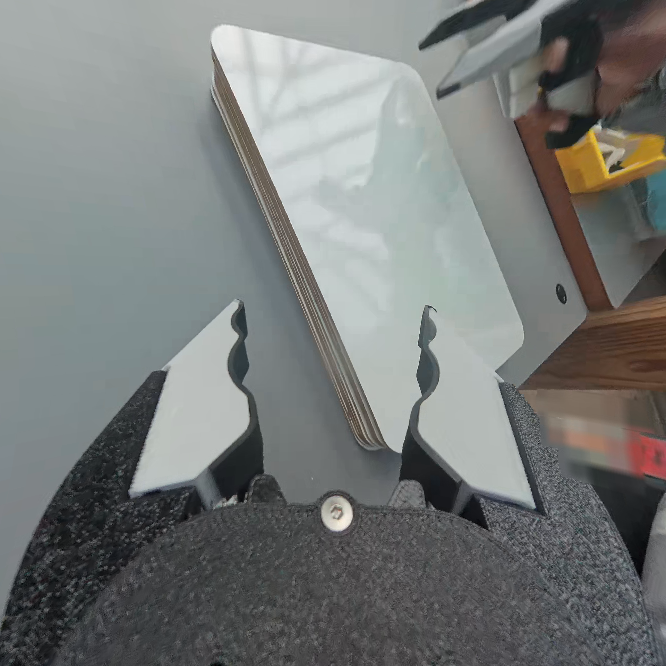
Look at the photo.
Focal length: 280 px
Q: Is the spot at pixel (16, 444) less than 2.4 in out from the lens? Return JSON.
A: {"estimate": false}
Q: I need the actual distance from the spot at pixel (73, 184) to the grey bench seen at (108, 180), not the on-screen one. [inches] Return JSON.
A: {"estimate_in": 0.7}
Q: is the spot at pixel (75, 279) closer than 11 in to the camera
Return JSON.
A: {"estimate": true}
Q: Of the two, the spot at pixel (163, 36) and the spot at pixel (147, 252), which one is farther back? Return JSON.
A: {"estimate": "spot at pixel (163, 36)"}
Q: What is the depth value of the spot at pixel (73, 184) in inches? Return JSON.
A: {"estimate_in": 6.3}
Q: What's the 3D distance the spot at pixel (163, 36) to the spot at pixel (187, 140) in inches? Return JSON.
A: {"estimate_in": 3.2}
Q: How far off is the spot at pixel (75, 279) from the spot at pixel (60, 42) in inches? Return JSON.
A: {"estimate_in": 5.9}
